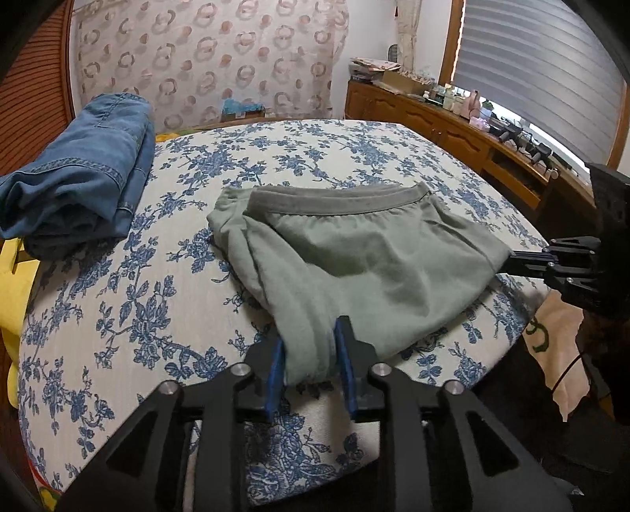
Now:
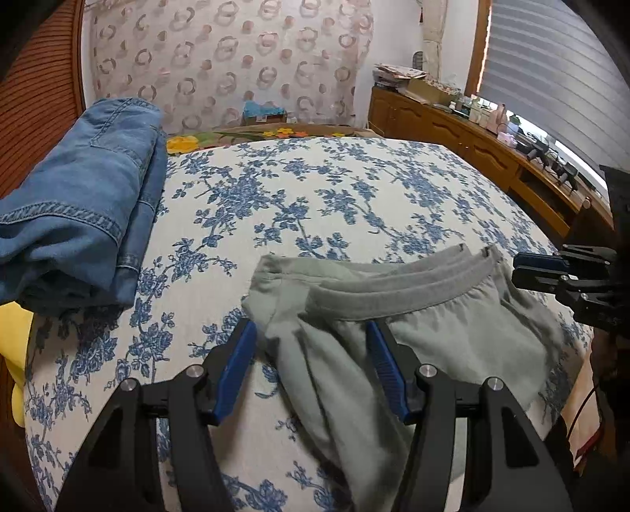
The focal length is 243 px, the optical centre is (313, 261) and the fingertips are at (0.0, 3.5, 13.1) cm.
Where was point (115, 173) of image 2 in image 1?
[119, 143]
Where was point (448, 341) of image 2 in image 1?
[366, 238]
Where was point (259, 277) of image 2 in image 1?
[220, 201]
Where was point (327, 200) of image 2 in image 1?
[282, 162]
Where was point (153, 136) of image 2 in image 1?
[145, 121]
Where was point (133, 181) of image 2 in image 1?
[132, 151]
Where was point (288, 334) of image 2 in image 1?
[237, 229]
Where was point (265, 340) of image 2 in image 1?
[220, 235]
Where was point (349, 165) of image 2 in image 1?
[305, 139]
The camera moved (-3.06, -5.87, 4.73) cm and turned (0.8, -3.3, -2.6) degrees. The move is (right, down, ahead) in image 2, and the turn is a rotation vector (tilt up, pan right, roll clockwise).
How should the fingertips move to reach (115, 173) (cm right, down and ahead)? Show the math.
Same point in image 1: (119, 143)
Lens distortion: too large to triangulate
Estimated depth ≈ 12.8 cm
Right of the camera ≈ -15.0 cm
Down from the camera ≈ -6.6 cm
Offset = (right, down, depth) - fingertips = (-15.0, -6.6, 12.8) - (0.0, 3.5, 13.1) = (-15.0, -10.1, -0.3) cm
Between the fingers? no
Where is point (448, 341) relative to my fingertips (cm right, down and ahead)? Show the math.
Same point in image 1: (366, 238)
Lens distortion: too large to triangulate
Estimated depth ≈ 12.2 cm
Right of the camera ≈ 8.0 cm
Down from the camera ≈ 4.7 cm
Offset = (right, down, depth) - fingertips = (8.0, 4.7, 12.2) - (0.0, 3.5, 13.1) = (8.0, 1.2, -0.9) cm
Between the fingers? no
